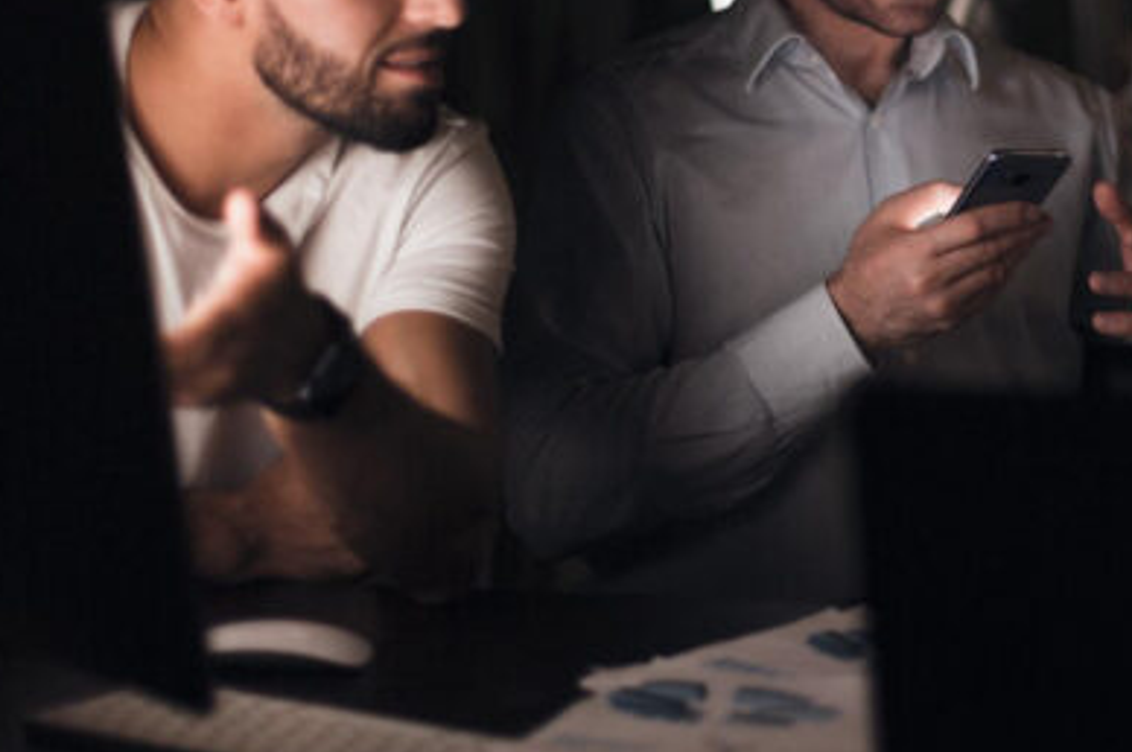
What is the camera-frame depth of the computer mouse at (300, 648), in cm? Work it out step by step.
Opposite edges: (205, 644), (375, 647)
Actual size across the view: about 11.2 cm
Size in the image = sqrt((375 - 205)^2 + (647 - 644)^2) = 170 px
Focal length: about 2370 px
Depth = focal length * actual size / size in the image = 2370 * 11.2 / 170 = 156.1 cm
